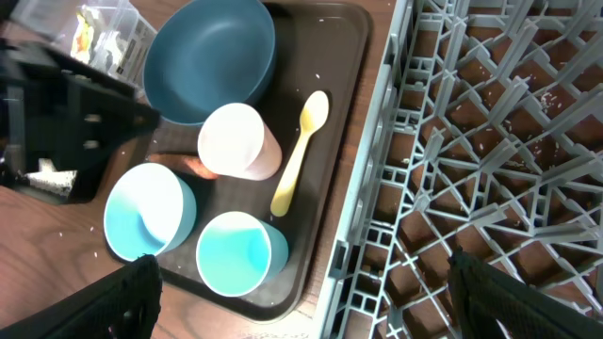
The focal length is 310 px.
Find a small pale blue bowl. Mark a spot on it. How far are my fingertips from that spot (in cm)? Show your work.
Where the fingertips would meet: pixel (297, 280), depth ≈ 9.5 cm
Small pale blue bowl: pixel (152, 205), depth ≈ 42.1 cm
Ahead = object depth − fingertip depth = 42.1 − 9.5 = 32.6 cm
Right of the fingertips ≈ -20.2 cm
Down from the fingertips ≈ 1.7 cm
Distance = √(ahead² + right² + down²) = √(32.6² + (-20.2)² + 1.7²) = 38.4 cm
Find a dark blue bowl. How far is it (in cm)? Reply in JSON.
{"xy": [210, 57], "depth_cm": 46.0}
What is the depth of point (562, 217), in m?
0.274
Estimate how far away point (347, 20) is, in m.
0.406
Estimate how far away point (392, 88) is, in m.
0.300
